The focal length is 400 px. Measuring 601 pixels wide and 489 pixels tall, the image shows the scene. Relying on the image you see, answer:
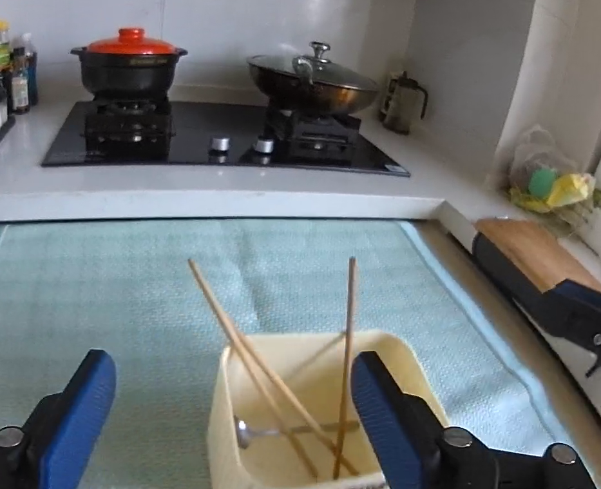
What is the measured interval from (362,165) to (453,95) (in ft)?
1.448

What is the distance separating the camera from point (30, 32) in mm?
763

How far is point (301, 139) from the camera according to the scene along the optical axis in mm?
871

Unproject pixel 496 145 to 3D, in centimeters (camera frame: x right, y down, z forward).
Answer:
(50.7, -24.6, 90.4)

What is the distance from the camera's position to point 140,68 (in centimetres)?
67.5

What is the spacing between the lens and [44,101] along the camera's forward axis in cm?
87.2

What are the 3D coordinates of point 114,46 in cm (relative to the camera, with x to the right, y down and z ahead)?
(-34.9, -39.7, 65.1)

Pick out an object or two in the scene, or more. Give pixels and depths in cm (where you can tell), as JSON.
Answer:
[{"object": "lidded wok", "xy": [315, 84], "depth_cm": 75.5}, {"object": "gas hob", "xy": [228, 142], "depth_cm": 72.5}, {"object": "pale green cloth", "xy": [105, 291], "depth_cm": 45.7}, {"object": "red-lidded black pot", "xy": [129, 68], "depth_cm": 66.3}, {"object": "metal spoon", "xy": [254, 433]}]

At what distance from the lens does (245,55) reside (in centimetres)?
104.8

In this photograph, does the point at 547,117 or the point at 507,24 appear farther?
the point at 547,117

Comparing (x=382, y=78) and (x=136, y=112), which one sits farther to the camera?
(x=382, y=78)

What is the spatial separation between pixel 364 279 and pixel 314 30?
83.2cm

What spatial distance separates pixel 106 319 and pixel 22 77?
743 millimetres

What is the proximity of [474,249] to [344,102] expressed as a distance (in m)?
0.402

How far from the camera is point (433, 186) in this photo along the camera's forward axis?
85.1 cm

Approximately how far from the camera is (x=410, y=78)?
1192 millimetres

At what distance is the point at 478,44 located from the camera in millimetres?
909

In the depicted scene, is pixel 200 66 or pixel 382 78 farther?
pixel 382 78
